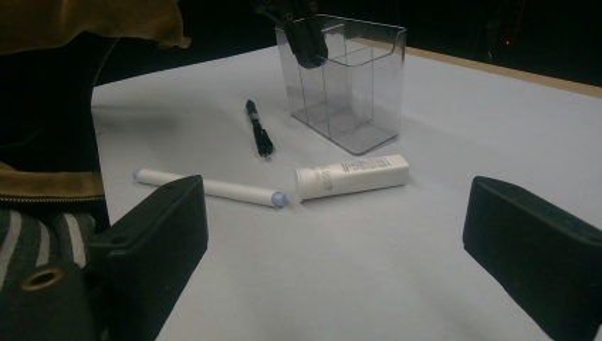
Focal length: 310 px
Operator: How long does the white tube at <367, 174> measure from end to end?
Robot: ~8.8 centimetres
Operator: Hey, which is nearer the camera, the black pen at <261, 138> or the white tube at <367, 174>?
Robot: the white tube
Operator: Can I get the width of the white tube at <367, 174>?
Robot: ~2.2 centimetres
